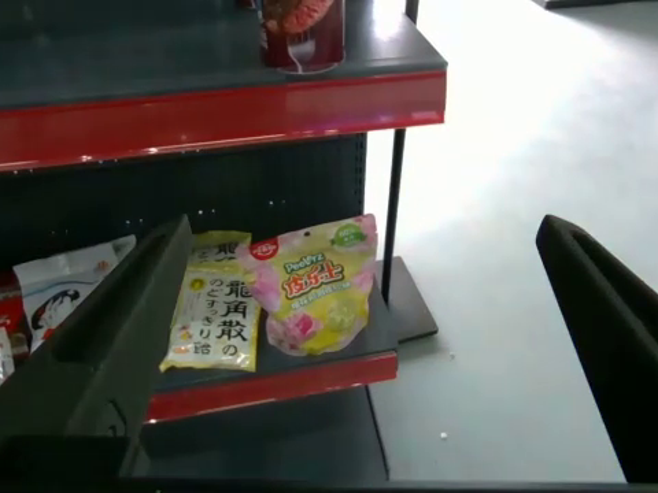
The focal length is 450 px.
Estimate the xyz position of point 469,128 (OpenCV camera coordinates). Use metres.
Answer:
(0.640, -0.536, 2.043)

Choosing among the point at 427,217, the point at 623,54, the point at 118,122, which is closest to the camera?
the point at 118,122

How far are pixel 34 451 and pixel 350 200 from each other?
78.2 centimetres

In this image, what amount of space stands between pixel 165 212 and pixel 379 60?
543mm

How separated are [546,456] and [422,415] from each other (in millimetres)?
304

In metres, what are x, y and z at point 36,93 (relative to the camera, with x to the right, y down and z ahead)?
(-0.206, -0.108, 0.319)

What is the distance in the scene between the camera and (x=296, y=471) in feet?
2.96

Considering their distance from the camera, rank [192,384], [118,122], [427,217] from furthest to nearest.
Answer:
1. [427,217]
2. [192,384]
3. [118,122]

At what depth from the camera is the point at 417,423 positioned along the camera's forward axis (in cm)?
114.8

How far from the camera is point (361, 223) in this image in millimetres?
548

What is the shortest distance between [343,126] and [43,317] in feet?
1.81

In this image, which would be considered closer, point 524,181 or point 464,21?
point 524,181

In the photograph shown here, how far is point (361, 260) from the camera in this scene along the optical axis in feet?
1.89

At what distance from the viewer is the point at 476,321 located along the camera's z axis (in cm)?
135.2

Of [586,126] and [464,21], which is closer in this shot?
[586,126]

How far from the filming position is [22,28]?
1.421ft

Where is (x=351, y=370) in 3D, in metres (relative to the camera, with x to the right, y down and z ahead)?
(0.034, 0.180, 0.651)

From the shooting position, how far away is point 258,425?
95.7cm

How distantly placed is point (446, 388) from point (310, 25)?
3.603ft

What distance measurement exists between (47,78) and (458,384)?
1.16m

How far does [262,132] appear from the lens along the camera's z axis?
0.34 meters

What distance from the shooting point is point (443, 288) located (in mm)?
1437

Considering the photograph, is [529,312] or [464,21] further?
[464,21]
